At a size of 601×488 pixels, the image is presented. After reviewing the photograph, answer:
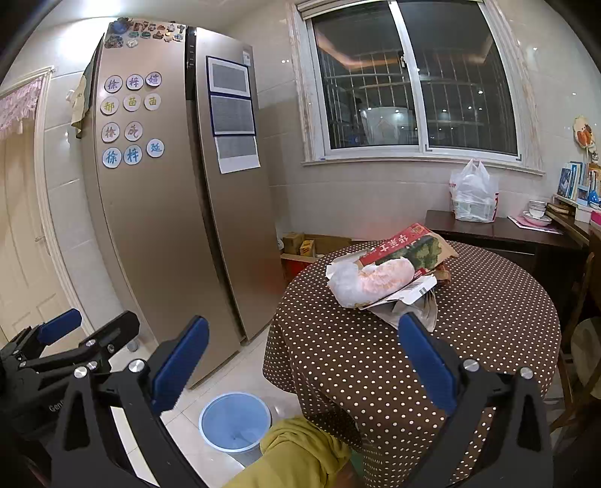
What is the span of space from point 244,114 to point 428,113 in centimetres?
107.4

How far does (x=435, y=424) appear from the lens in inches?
6.12

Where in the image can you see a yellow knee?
(300,451)

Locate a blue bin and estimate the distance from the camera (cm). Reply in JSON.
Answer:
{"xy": [235, 422], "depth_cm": 68.4}

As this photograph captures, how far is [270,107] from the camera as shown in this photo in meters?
1.479

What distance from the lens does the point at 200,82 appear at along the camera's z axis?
757 mm

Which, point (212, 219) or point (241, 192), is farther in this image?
point (241, 192)

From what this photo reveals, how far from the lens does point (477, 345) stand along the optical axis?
0.232m

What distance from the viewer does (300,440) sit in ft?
1.069

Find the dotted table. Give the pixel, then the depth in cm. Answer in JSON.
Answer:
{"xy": [488, 319], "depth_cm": 26.8}

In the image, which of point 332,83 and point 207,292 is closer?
point 207,292

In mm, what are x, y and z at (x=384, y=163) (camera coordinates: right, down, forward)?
(491, -528, 1260)

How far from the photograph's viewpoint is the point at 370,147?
1.386 metres

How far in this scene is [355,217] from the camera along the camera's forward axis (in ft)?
4.885

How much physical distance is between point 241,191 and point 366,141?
3.019 ft

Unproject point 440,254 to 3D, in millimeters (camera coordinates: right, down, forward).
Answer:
(226, 5, 331)

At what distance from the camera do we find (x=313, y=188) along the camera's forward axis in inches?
61.77

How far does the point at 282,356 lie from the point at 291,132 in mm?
1500

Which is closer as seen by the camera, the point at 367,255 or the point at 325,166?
the point at 367,255

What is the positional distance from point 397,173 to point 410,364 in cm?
124.3
